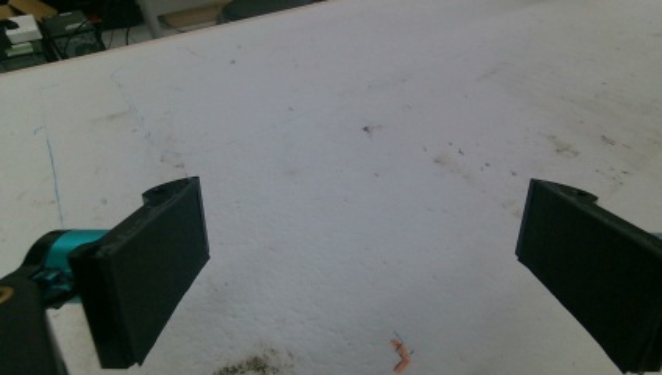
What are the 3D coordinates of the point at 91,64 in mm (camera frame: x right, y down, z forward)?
(-213, -109, 298)

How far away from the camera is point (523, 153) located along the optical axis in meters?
0.198

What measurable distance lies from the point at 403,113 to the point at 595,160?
115 millimetres

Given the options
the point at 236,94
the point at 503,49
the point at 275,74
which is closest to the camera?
the point at 236,94

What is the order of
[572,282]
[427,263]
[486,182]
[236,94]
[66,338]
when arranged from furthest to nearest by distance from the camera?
[236,94], [486,182], [427,263], [66,338], [572,282]

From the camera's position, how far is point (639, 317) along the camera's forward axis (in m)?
0.063

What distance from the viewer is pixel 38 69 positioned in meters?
0.292

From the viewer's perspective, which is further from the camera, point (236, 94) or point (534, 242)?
point (236, 94)

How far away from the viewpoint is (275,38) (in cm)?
34.1

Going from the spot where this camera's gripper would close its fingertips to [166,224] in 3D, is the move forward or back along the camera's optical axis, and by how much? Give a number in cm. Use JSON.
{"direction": "back", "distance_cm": 3.5}

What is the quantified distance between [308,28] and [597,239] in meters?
0.350

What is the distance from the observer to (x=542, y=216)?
0.289 ft

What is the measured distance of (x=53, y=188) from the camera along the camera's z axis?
0.595 feet

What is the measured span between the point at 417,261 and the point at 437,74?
18.8cm

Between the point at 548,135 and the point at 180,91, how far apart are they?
26.1 cm

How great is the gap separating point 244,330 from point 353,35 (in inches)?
12.09

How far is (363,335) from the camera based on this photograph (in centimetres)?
12.1

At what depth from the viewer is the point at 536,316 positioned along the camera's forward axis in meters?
0.125

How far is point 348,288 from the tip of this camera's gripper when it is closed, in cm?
3.9

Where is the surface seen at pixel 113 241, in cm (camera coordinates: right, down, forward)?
(-4.2, 1.0, 6.5)

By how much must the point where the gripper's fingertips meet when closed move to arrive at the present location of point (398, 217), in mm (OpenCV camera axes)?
(23, 7, 49)

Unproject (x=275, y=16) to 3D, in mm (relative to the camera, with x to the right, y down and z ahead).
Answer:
(-64, -197, 389)

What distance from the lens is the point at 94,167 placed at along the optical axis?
0.193 meters

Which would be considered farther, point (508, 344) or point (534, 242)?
point (508, 344)

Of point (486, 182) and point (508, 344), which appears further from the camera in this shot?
point (486, 182)

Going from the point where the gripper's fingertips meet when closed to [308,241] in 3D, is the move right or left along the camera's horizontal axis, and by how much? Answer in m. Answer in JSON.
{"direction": "left", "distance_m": 0.020}

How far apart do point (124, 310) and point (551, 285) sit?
97 millimetres
